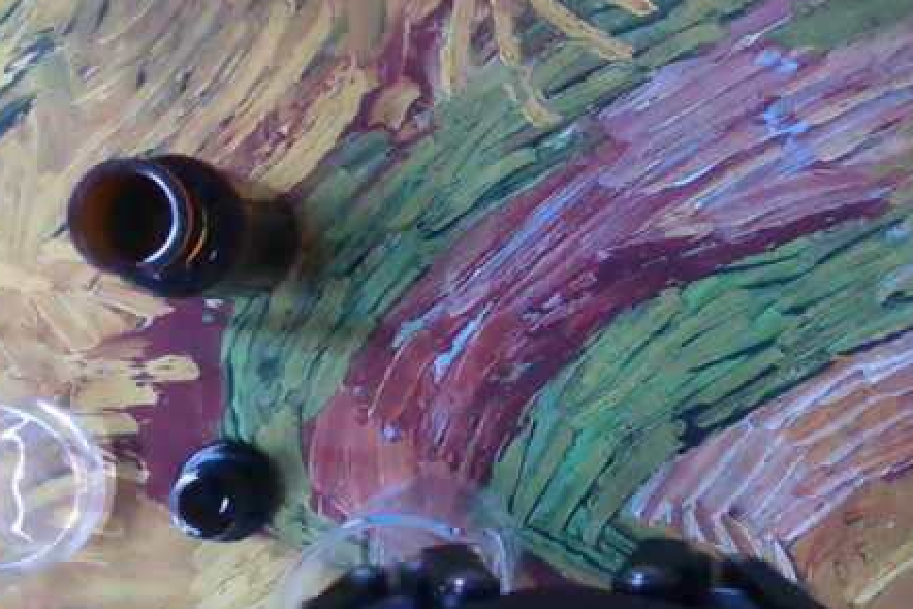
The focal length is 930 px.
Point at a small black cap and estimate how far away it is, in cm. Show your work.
Pixel: (226, 492)
Endpoints: (204, 537), (249, 447)
Span in the image = sqrt((249 - 204)^2 + (537 - 447)^2) = 101 px
True span ≈ 4.2 cm
Depth = focal length * true span / span in the image = 930 * 4.2 / 101 = 38.7 cm
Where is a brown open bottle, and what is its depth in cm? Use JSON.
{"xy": [149, 223], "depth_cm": 33.9}
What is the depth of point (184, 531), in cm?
40.3
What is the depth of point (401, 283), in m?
0.43
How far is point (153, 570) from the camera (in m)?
0.43
